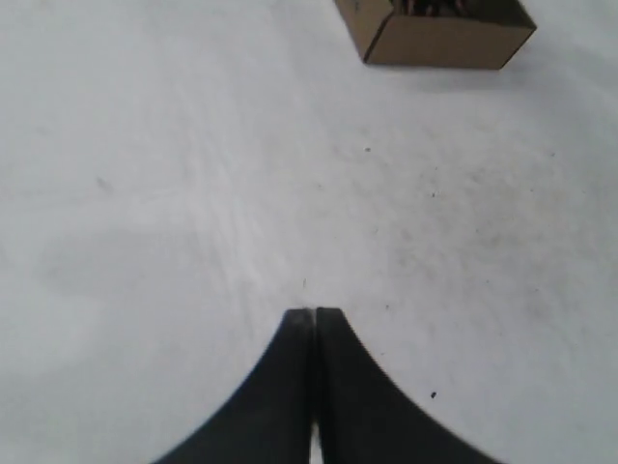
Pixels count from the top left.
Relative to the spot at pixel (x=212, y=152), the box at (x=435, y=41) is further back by 10.1 cm.
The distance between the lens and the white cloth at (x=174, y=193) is 26.9 cm.
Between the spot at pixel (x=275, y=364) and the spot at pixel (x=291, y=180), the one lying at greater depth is the spot at pixel (x=291, y=180).
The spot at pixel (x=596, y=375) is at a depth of 29.5 cm.
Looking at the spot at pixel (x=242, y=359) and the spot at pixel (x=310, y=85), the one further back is the spot at pixel (x=310, y=85).
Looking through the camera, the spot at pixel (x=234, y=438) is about 6.6 cm away.
